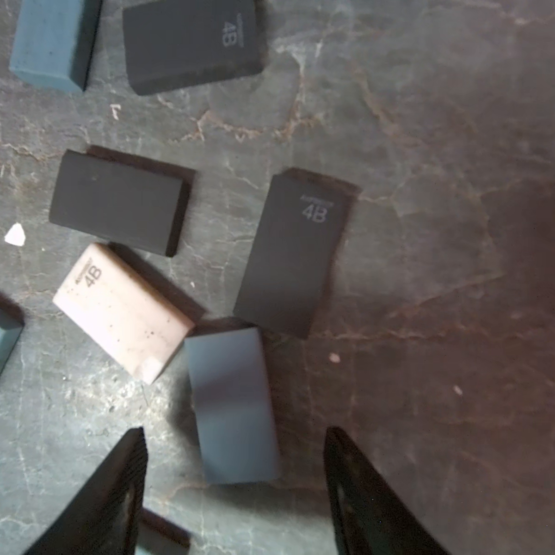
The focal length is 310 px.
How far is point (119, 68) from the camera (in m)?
0.115
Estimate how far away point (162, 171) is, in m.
0.113
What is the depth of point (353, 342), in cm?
10.3
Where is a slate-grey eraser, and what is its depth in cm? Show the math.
Position in the image: (189, 41)
Opposite edges: (125, 50), (257, 34)
Apparent size = sqrt((257 - 125)^2 + (50 - 34)^2) = 133 px
True size: about 4.4 cm
Distance = focal length * true size / apparent size = 310 * 4.4 / 133 = 10.3 cm
